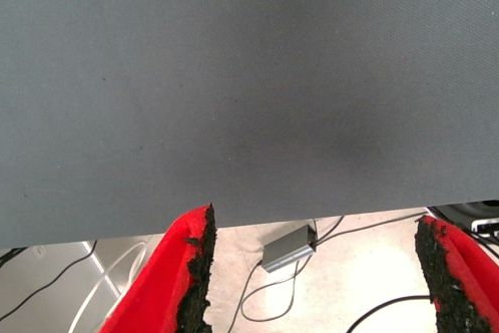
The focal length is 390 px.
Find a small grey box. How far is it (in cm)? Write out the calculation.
Location: (295, 246)
Opposite edges: (261, 263), (316, 236)
Apparent span = sqrt((316 - 261)**2 + (263 - 236)**2) = 61 px
True span ~ 24.0 cm
Distance from the camera = focal length * true span / apparent span = 390 * 24.0 / 61 = 153.4 cm
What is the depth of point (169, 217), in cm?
24.1
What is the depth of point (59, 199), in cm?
23.8
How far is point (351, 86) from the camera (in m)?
0.192
